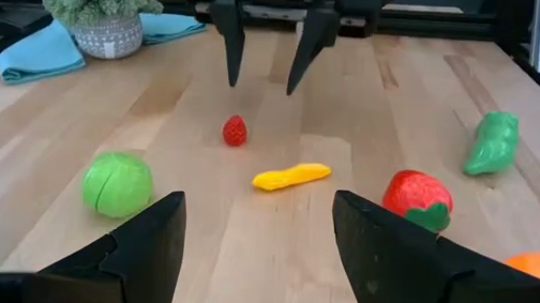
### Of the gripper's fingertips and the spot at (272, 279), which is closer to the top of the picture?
The gripper's fingertips are nearer the top of the picture than the spot at (272, 279).

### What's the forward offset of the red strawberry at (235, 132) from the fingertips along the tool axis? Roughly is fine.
Ignoring sideways offset, the red strawberry at (235, 132) is ahead of the fingertips along the tool axis by 21 cm.

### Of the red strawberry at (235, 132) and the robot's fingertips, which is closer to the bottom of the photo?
The robot's fingertips are closer to the bottom edge than the red strawberry at (235, 132).

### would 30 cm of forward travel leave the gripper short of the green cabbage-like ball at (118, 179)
no

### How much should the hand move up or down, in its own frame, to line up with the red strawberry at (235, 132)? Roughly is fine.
In the tool frame, the vertical correction needed to align with the red strawberry at (235, 132) is 4 cm down.

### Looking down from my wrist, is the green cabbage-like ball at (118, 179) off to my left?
yes

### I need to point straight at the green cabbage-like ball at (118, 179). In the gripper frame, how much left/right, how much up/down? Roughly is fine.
The sideways and vertical offset from the gripper's axis to the green cabbage-like ball at (118, 179) is 8 cm to the left and 5 cm down.

